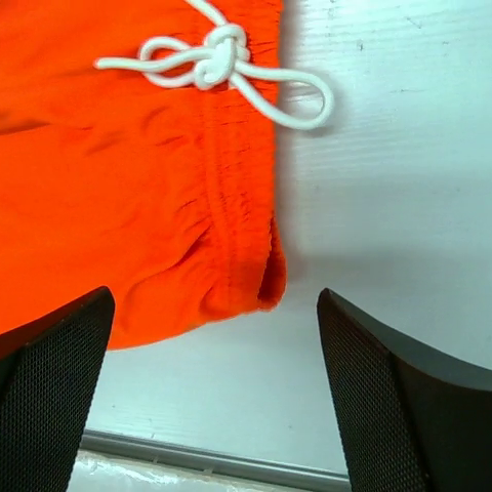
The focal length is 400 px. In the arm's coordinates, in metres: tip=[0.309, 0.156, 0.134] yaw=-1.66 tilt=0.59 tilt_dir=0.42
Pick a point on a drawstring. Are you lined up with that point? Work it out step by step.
Drawstring: pixel (220, 62)
Where the gripper would land: (274, 219)
Gap right in the image ≈ -0.034 m
Gap up in the image ≈ 0.086 m
Image right, in the arm's axes = (cos(yaw), sin(yaw)) = (cos(-1.66), sin(-1.66)) = (-0.089, -0.996)
Image up, in the arm's axes = (-sin(yaw), cos(yaw)) = (0.996, -0.089)
Move = gap right × image right + gap up × image up = -0.034 × (-0.089, -0.996) + 0.086 × (0.996, -0.089) = (0.089, 0.026) m
New position = tip + move = (0.309, 0.156) + (0.089, 0.026) = (0.398, 0.182) m
Length of the move = √(0.089² + 0.026²) = 0.093 m
Lined up (within 0.02 m)? 0.093 ≥ 0.02, so no
